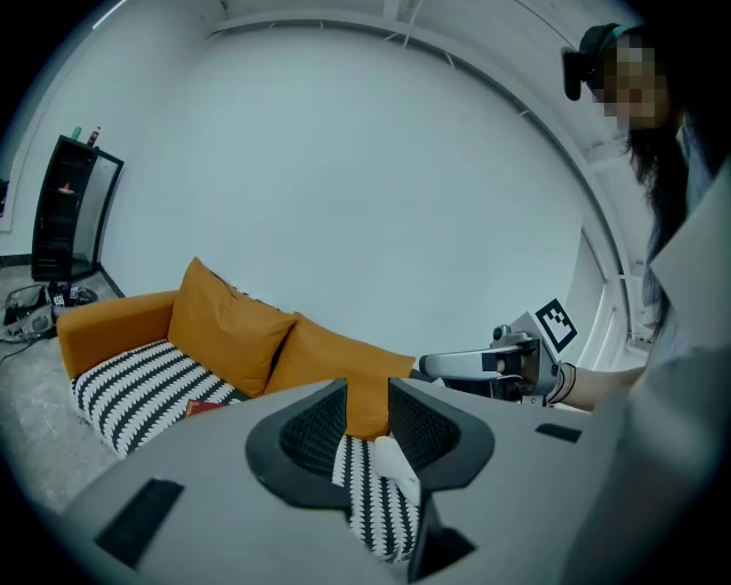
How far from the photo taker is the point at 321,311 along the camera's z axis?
2.410 feet

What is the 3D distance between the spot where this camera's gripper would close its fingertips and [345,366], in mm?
516

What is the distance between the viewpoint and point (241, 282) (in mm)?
705

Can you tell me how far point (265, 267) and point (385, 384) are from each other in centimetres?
70.5

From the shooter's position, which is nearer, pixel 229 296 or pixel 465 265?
pixel 229 296

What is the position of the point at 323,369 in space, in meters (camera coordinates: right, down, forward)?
(-0.141, 0.252, 0.561)

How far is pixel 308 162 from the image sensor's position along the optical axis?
26.51 inches

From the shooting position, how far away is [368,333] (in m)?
0.75

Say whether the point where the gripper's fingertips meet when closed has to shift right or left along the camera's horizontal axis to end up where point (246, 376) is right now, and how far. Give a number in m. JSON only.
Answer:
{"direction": "left", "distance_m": 0.409}

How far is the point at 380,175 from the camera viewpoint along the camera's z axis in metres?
0.67

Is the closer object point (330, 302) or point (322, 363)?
point (322, 363)

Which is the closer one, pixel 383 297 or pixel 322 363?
pixel 322 363

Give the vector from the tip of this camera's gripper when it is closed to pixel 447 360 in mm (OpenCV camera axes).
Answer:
(80, 15, 59)

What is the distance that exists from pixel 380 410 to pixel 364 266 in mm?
583

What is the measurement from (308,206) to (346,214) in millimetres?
174

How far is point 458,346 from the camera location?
2.505 feet

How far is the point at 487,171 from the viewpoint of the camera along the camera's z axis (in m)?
0.65

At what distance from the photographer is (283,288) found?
72.0 centimetres

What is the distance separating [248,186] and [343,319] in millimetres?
796

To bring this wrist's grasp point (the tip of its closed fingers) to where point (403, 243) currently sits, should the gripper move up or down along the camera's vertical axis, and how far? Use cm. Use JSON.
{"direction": "up", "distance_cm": 28.0}

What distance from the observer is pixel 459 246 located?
0.72 m

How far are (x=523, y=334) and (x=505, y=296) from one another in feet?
2.66

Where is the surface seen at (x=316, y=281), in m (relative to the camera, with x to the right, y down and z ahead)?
(-0.205, -0.065, 0.727)

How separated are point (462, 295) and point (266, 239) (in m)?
0.93

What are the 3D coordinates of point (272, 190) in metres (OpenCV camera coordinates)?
(-0.430, -0.498, 0.676)
